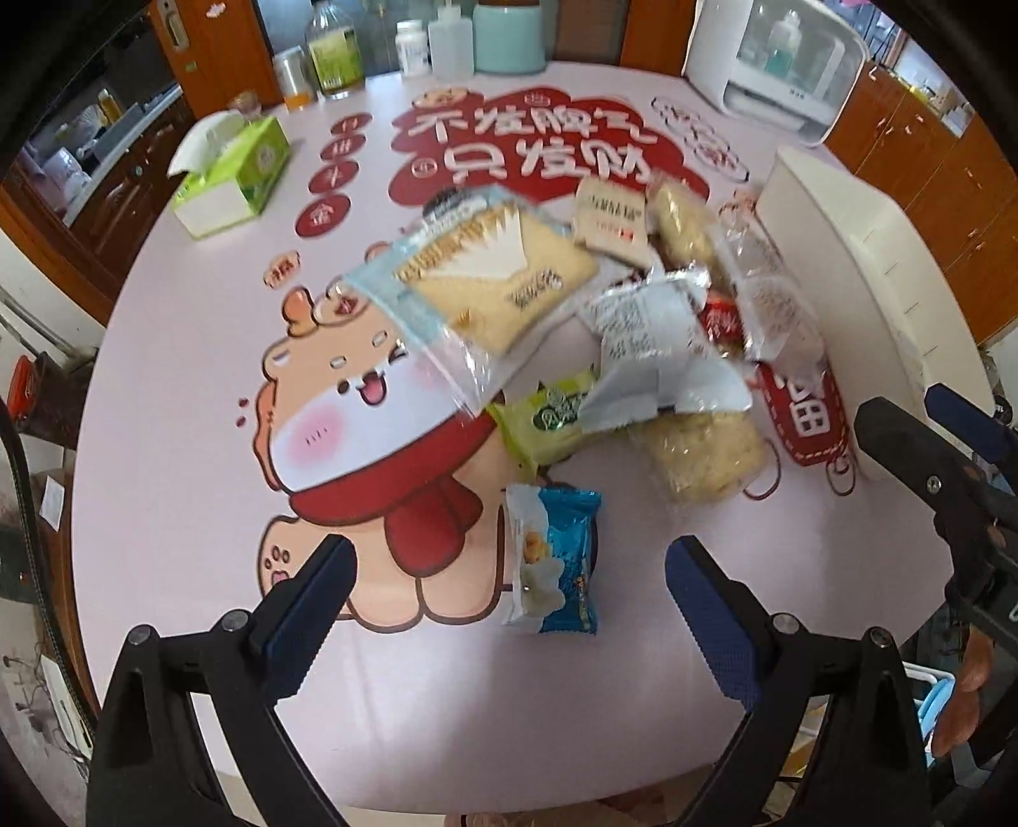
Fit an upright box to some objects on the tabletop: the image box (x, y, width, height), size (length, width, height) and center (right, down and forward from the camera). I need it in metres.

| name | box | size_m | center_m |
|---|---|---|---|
| blue snack packet | [505, 485, 96, 149] | [0.076, 0.049, 0.022] | [0.022, 0.076, 0.194] |

